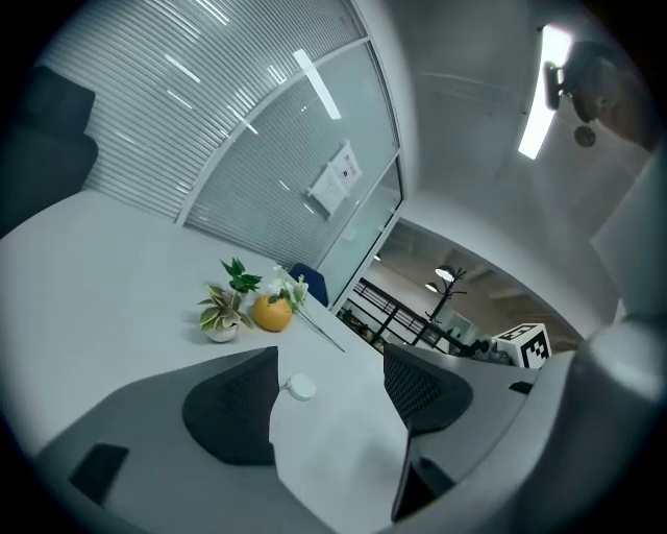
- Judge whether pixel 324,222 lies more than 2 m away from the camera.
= nope
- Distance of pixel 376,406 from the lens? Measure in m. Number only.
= 0.29
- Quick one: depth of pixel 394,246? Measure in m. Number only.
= 3.34
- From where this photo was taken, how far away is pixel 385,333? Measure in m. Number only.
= 2.34
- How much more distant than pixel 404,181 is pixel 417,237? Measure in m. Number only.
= 0.87
